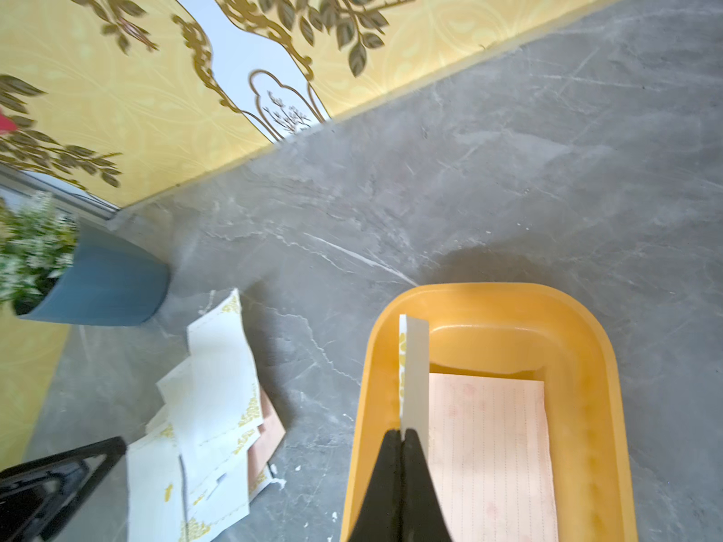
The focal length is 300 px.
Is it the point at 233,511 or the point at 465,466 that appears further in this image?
the point at 233,511

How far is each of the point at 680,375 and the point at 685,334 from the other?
0.096ft

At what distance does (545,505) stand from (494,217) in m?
0.229

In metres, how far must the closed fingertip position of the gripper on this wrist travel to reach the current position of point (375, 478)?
0.023

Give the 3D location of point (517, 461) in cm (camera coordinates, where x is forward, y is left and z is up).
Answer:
(21.2, -11.5, -13.1)

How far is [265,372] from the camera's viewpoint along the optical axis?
1.216 ft

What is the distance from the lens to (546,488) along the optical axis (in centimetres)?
19.8

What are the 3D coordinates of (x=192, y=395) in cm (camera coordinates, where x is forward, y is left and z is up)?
(38.9, 19.9, -14.0)

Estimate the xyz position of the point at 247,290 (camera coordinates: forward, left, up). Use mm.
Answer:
(436, 151, -25)

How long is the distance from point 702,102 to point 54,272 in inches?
27.80

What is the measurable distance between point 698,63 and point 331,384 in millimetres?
463

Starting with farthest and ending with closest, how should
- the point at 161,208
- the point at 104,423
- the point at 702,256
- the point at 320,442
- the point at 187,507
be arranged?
the point at 161,208
the point at 104,423
the point at 187,507
the point at 320,442
the point at 702,256

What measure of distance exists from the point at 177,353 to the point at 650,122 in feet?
2.004

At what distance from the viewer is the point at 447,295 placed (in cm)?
23.2

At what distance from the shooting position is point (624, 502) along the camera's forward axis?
14.1 cm

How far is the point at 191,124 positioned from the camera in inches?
21.02

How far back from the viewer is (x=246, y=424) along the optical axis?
0.335m

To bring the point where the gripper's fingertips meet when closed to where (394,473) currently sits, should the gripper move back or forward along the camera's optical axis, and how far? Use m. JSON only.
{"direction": "back", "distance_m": 0.020}

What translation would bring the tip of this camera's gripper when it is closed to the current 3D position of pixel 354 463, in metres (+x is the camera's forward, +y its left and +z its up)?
(0.121, 0.015, -0.075)

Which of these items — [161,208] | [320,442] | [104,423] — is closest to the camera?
[320,442]

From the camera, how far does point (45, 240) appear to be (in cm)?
40.7

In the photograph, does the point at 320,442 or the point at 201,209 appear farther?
the point at 201,209

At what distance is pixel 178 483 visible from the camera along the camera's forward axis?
371 mm

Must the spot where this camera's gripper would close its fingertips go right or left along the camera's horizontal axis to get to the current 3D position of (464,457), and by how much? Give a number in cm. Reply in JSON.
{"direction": "right", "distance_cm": 7.0}

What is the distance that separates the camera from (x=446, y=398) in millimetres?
250

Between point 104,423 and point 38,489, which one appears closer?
point 38,489

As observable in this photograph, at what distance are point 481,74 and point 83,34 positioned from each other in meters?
0.504
